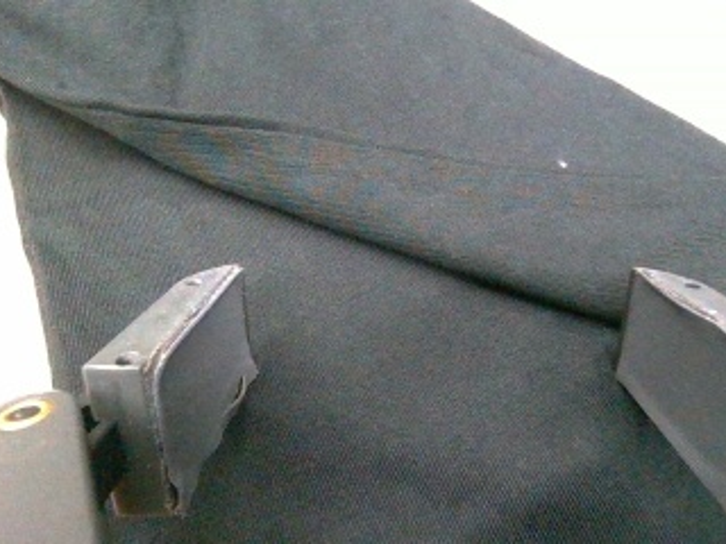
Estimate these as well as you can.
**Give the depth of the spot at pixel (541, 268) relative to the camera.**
13 cm

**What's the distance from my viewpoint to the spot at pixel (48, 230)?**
13 cm

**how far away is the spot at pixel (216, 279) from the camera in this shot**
9 cm

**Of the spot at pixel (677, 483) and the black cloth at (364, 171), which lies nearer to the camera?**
The spot at pixel (677, 483)

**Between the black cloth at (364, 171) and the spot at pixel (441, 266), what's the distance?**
4 cm

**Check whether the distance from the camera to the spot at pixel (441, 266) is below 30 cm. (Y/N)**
Y

